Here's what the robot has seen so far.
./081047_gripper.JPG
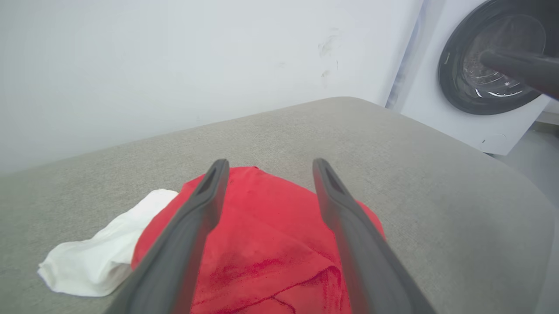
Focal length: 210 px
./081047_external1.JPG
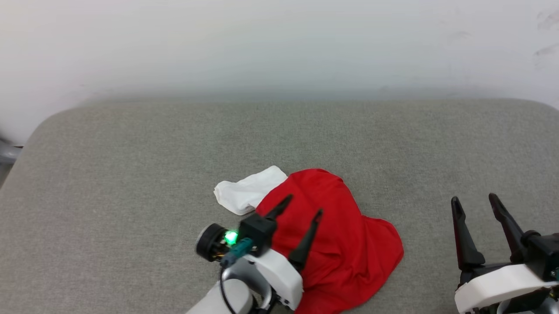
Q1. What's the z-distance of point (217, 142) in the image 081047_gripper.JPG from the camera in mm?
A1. approximately 374 millimeters

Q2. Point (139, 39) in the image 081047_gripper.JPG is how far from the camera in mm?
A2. approximately 436 millimeters

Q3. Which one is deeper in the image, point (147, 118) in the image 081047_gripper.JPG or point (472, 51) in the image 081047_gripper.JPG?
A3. point (472, 51) in the image 081047_gripper.JPG

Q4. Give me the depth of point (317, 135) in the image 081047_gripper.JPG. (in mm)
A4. approximately 413 millimeters

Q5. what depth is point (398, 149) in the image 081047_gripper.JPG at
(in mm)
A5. approximately 404 millimeters

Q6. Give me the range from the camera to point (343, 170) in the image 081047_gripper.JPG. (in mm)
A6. approximately 329 millimeters

